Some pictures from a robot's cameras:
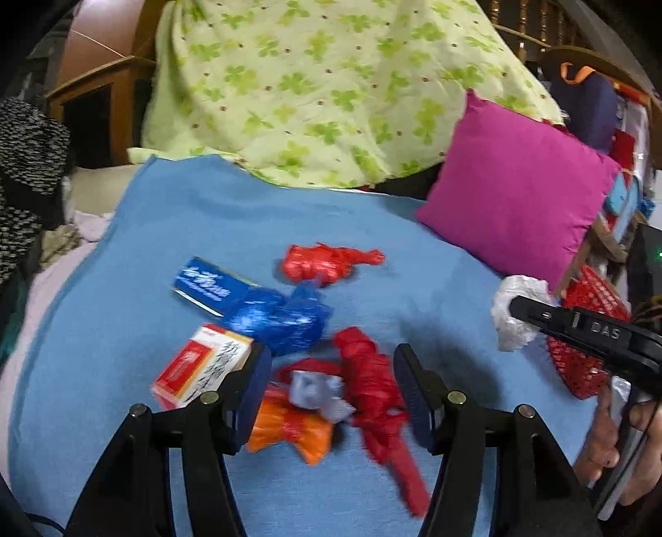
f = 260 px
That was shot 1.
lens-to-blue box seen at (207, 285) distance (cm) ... 25.3
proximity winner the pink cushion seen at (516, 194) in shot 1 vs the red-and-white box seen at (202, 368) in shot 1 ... red-and-white box
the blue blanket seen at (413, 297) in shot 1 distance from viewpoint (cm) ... 33.6
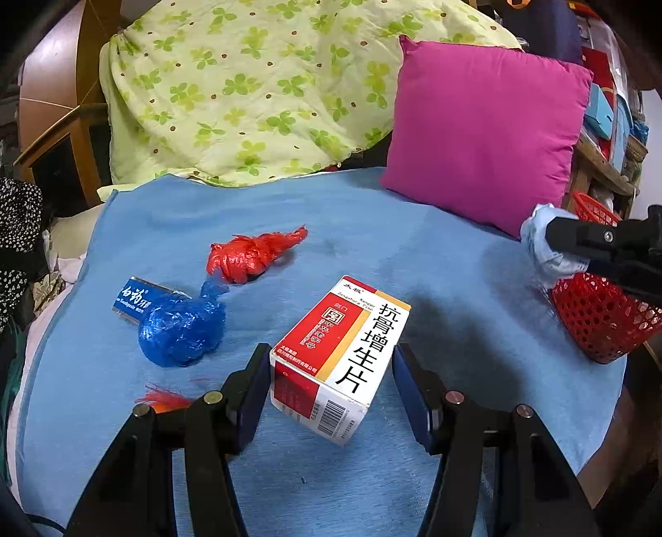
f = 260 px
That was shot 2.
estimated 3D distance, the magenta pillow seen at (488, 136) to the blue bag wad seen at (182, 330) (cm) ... 46.5
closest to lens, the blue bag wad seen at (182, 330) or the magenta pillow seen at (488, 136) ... blue bag wad
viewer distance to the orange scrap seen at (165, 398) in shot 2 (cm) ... 14.6
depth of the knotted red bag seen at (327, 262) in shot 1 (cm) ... 30.5
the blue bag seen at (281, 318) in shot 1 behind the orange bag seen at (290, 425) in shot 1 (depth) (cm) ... 4.3
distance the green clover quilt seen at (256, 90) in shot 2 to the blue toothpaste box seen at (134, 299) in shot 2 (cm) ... 82.9
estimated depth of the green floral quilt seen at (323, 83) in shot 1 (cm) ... 71.4
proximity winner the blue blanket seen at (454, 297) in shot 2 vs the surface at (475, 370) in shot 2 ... surface at (475, 370) in shot 2
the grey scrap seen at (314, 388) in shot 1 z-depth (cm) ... 16.9
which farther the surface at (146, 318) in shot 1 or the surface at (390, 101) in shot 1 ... surface at (390, 101) in shot 1
